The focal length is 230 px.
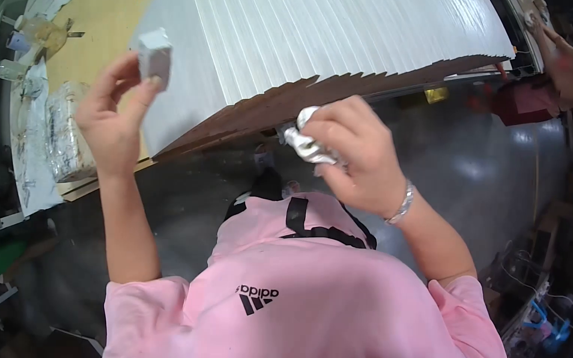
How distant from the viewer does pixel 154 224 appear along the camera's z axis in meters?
1.376

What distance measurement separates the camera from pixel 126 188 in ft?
0.649

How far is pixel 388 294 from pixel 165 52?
1.003 ft

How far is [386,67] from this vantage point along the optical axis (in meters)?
0.261

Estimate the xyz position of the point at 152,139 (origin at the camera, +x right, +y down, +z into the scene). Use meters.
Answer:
(-0.250, -0.074, 0.376)

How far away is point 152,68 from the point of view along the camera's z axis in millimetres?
159

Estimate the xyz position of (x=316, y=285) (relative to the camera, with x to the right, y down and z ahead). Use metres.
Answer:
(0.031, 0.104, 0.206)

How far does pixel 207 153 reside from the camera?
1267 millimetres

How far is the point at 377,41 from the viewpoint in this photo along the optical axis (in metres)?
0.256

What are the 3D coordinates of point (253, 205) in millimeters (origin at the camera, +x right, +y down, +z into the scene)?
(-67, 55, 463)

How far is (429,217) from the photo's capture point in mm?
233

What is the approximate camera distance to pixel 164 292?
24.0 centimetres

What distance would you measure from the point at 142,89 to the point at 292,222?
280 mm

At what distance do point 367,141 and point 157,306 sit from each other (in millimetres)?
292

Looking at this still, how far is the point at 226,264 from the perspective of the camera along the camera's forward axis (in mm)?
240
